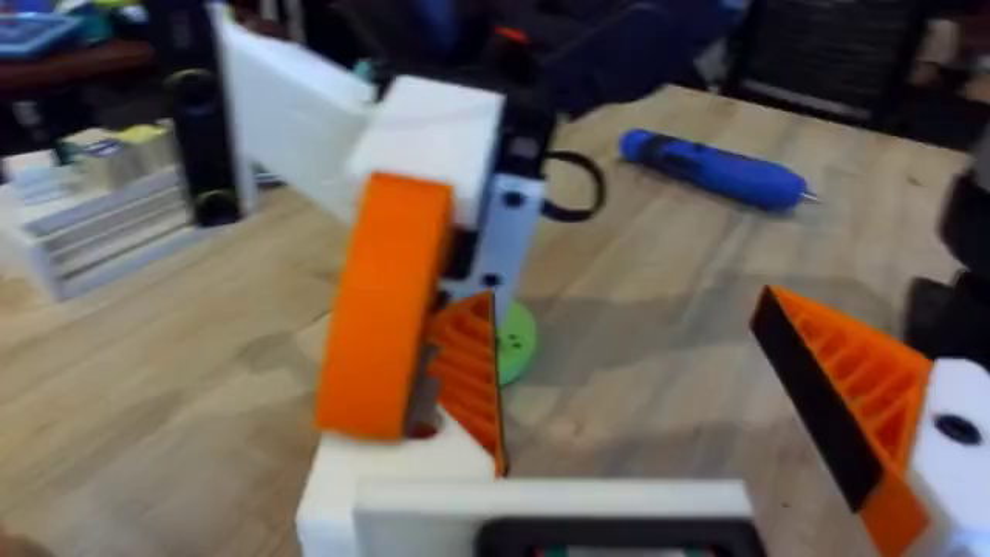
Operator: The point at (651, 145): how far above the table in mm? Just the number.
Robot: 31
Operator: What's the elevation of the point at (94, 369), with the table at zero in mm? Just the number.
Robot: 0
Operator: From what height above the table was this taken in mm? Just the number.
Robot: 288
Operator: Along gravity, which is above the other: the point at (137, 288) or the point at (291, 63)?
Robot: point at (291, 63)
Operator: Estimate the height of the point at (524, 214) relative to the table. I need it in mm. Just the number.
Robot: 186
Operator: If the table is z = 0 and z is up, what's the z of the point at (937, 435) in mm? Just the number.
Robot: 217
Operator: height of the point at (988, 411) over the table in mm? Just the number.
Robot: 219
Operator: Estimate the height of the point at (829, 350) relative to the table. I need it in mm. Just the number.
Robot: 213
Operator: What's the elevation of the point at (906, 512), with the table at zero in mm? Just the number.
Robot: 210
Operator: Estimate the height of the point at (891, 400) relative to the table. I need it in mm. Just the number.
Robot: 213
